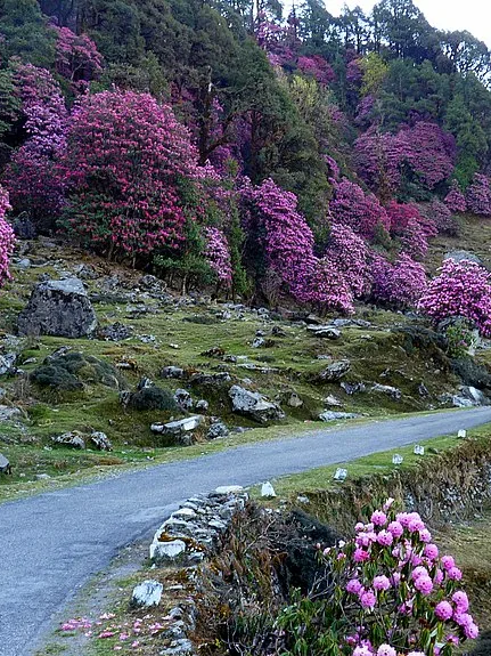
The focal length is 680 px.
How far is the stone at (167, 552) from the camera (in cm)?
674.6
